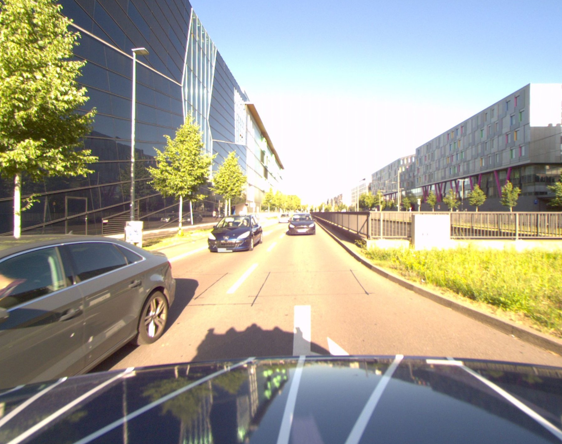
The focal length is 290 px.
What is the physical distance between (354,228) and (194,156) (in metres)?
10.6

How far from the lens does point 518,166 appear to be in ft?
197

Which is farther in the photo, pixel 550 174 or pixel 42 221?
pixel 550 174

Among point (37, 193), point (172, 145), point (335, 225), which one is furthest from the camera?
point (335, 225)

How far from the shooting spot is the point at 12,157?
7556mm

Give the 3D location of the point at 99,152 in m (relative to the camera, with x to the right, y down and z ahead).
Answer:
(-10.27, -3.97, 17.18)

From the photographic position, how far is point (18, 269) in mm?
2401

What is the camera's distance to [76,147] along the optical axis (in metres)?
8.71

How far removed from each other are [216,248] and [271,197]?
49592 mm

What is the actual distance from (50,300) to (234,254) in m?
9.21

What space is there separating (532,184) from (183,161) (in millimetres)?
71411

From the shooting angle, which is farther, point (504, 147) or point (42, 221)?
point (504, 147)

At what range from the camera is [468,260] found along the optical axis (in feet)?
26.0

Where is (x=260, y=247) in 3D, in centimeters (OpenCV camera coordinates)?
(-89, 121, 1365)

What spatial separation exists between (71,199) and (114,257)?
1479cm

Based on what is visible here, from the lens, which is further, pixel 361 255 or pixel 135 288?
pixel 361 255

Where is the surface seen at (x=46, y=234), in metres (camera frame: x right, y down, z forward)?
(-10.52, 0.56, 13.91)

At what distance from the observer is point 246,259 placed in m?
10.6

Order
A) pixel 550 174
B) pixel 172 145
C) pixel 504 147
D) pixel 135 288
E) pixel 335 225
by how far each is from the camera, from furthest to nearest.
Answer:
pixel 504 147 → pixel 550 174 → pixel 335 225 → pixel 172 145 → pixel 135 288

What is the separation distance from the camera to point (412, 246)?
9.48 m

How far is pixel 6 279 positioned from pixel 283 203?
2618 inches

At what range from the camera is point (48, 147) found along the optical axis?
8.35 m

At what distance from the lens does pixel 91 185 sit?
1662cm
